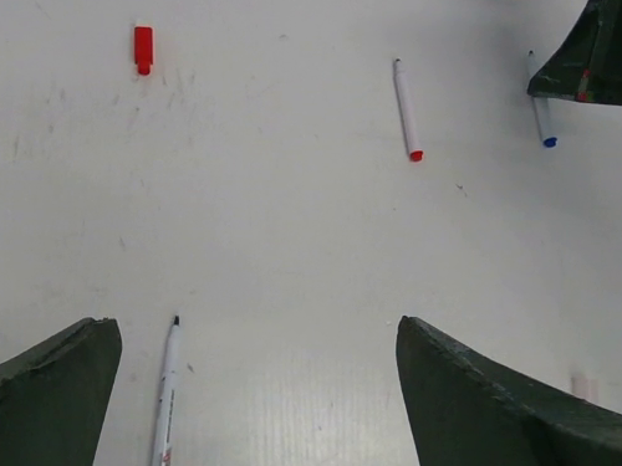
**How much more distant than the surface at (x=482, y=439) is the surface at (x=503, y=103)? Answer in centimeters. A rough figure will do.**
roughly 35 centimetres

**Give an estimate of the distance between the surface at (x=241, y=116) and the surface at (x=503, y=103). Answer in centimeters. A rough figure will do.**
roughly 21 centimetres

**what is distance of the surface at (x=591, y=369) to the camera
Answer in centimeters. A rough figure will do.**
roughly 39 centimetres

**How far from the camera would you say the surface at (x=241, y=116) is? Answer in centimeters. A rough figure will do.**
roughly 38 centimetres

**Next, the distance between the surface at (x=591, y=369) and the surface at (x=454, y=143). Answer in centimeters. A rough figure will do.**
roughly 19 centimetres

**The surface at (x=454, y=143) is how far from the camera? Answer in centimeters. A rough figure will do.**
roughly 42 centimetres

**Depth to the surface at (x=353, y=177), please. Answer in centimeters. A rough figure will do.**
roughly 39 centimetres

